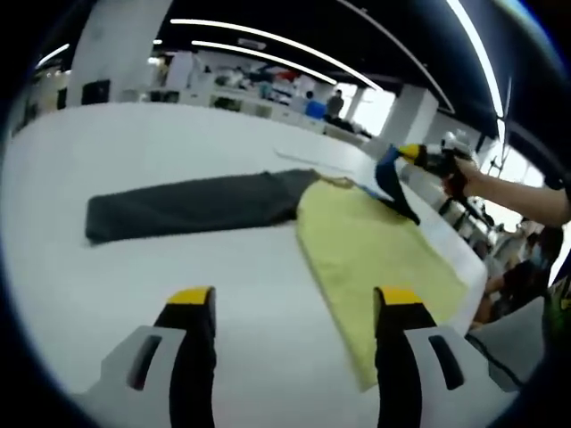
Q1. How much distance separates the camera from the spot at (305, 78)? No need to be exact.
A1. 207 in

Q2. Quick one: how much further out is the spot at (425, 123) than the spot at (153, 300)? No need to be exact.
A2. 128 in

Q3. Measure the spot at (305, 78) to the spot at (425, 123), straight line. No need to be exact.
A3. 160 in

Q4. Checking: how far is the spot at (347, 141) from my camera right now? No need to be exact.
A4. 106 in

